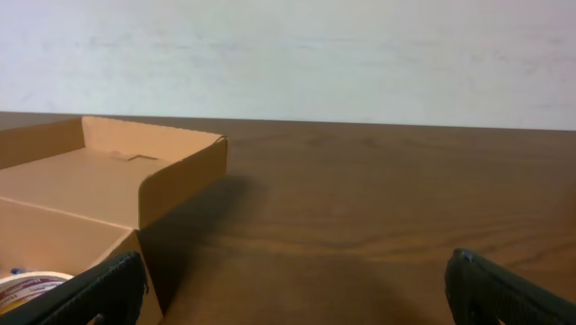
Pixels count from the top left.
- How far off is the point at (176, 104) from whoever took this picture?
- approximately 63 centimeters
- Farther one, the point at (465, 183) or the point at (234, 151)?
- the point at (234, 151)
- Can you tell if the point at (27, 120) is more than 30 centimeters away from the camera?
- yes
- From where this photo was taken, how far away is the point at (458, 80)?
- approximately 55 centimeters
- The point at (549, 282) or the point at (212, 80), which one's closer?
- the point at (549, 282)
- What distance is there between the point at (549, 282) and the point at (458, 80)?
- approximately 38 centimeters
